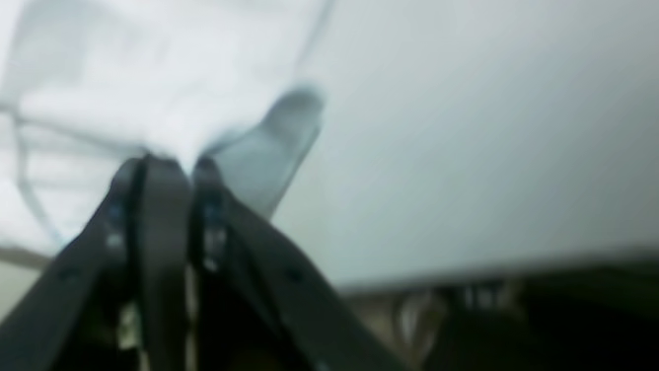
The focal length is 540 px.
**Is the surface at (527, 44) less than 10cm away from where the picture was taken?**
No.

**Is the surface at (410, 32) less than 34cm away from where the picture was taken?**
Yes.

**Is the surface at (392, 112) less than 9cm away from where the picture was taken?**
No.

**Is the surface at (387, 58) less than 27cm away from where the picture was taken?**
Yes.

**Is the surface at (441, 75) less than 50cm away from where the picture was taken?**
Yes.

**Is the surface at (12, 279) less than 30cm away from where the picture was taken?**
Yes.

